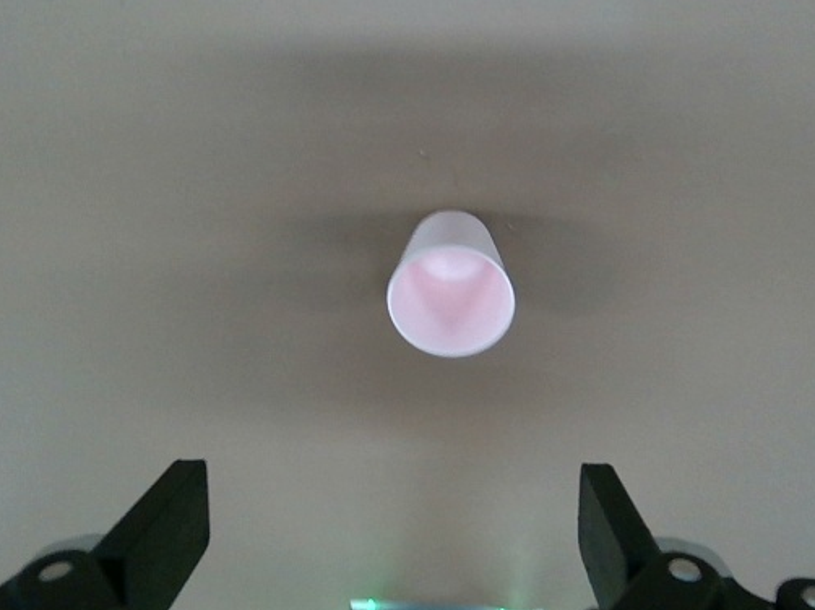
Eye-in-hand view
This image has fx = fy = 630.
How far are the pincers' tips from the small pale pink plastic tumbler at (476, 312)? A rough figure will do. 25 centimeters
